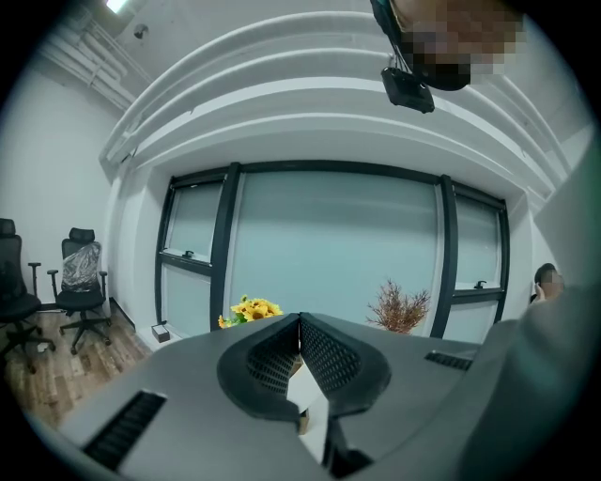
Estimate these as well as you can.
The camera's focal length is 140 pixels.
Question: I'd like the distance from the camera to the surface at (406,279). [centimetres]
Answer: 81.0 centimetres

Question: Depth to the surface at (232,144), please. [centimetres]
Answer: 79.9 centimetres

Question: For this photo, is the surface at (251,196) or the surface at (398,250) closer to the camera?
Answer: the surface at (398,250)

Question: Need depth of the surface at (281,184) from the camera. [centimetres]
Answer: 102.3 centimetres

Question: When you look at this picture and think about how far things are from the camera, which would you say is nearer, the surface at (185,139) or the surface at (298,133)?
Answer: the surface at (298,133)

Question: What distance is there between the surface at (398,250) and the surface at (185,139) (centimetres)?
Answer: 193.3 centimetres

